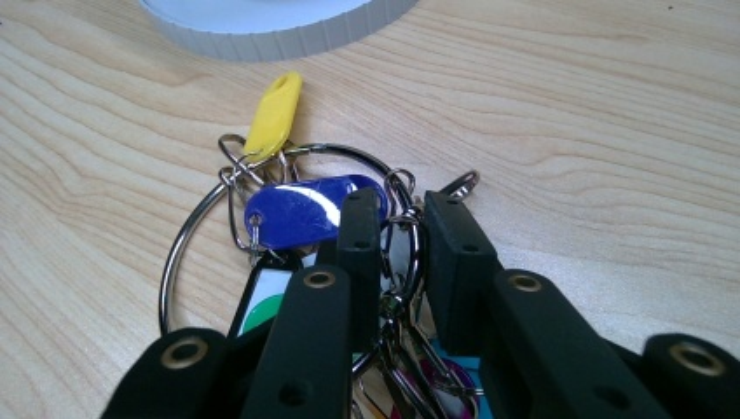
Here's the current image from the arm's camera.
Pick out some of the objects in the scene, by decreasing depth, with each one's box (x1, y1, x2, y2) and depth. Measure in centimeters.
1. yellow key tag: [243, 72, 302, 162], 14.3 cm
2. blue key tag: [244, 175, 387, 250], 12.0 cm
3. black key tag: [229, 251, 304, 339], 11.2 cm

